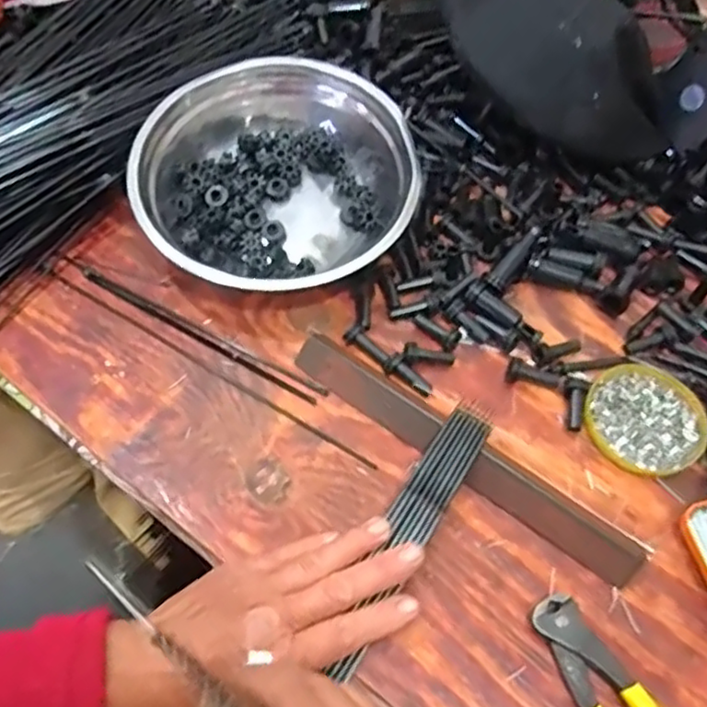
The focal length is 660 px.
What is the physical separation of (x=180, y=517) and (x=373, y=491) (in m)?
0.129

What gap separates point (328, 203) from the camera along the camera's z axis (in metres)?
0.571

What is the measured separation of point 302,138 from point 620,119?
27.9 centimetres

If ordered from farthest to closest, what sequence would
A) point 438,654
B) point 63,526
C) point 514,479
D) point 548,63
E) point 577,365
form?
point 63,526 > point 548,63 > point 577,365 > point 514,479 > point 438,654

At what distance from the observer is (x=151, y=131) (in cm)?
53.1

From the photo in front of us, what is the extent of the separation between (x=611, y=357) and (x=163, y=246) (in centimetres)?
35.6

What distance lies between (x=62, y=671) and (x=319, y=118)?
46.7 cm

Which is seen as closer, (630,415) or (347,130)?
(630,415)

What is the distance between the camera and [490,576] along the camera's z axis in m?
0.418

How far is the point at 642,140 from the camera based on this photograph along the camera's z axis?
0.584 m

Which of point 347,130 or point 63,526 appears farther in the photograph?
point 63,526

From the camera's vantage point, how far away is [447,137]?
62.3 centimetres

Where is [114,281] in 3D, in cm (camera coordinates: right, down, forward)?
(-19.0, -5.8, 52.4)

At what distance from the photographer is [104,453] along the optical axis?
455 mm

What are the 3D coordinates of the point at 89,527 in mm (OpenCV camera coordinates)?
(-478, 316, 1191)

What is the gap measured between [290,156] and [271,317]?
0.158 metres

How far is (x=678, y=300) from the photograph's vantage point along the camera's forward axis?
54.2cm

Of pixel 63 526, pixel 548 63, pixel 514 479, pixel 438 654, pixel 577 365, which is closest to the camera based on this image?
pixel 438 654

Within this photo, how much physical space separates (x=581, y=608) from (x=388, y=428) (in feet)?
0.551

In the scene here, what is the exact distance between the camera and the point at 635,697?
37.2 cm

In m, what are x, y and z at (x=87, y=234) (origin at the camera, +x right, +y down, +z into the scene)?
(-0.221, -0.099, 0.547)

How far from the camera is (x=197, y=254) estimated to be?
1.705 feet

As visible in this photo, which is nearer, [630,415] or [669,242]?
[630,415]
